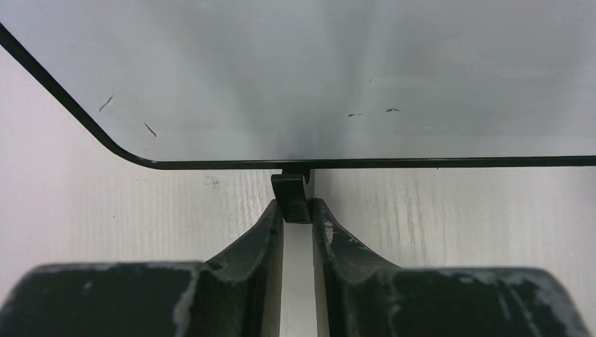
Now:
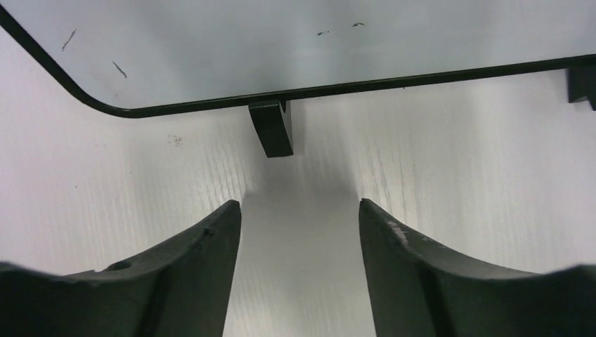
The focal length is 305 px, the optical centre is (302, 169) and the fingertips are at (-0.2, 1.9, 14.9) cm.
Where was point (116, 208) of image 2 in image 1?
[146, 245]
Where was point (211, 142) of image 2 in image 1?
[248, 189]
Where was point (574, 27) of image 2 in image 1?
out of view
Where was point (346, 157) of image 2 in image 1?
[384, 217]
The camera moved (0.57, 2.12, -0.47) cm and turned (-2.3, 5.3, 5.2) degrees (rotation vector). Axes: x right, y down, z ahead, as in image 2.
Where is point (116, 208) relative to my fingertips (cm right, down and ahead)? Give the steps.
Same point in image 1: (146, 245)
Lens distortion: small
Corrected for the turn = (146, 245) rotated by (2.3, -5.3, -5.2) degrees = (118, 251)
Parallax in y = 251 - 208 = 43 px
Pixels from centre = 251 - 169 = 82 px
Depth = (focal length * move down - pixels from centre * move ahead) / parallax = (305 * 2.12 - 82 * (-0.47)) / 43 = (646.6 - (-38.54)) / 43 = 685.14 / 43 = 15.9 cm
Right of the camera ≈ -9.8 cm
Down from the camera ≈ 2.1 cm
From the fingertips = (right, down, depth) - fingertips = (-9.8, 2.1, 15.9) - (-0.2, 1.9, 14.9) = (-9.6, 0.2, 1.0) cm
Between the fingers? no
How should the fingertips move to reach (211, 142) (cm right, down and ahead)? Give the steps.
Same point in image 1: (248, 189)
Lens distortion: small
Corrected for the turn = (248, 189) rotated by (2.3, -5.3, -5.2) degrees = (220, 183)
Parallax in y = 183 - 142 = 41 px
Pixels from centre = 183 - 169 = 14 px
Depth = (focal length * move down - pixels from centre * move ahead) / parallax = (305 * 2.12 - 14 * (-0.47)) / 41 = (646.6 - (-6.58)) / 41 = 653.18 / 41 = 15.9 cm
Right of the camera = (x - centre x) * depth / focal length = (211 - 302) * 15.9 / 305 = -4.7 cm
Down from the camera = (y - centre y) * depth / focal length = (142 - 169) * 15.9 / 305 = -1.4 cm
From the fingertips = (right, down, depth) - fingertips = (-4.7, -1.4, 15.9) - (-0.2, 1.9, 14.9) = (-4.5, -3.3, 1.0) cm
Between the fingers? no
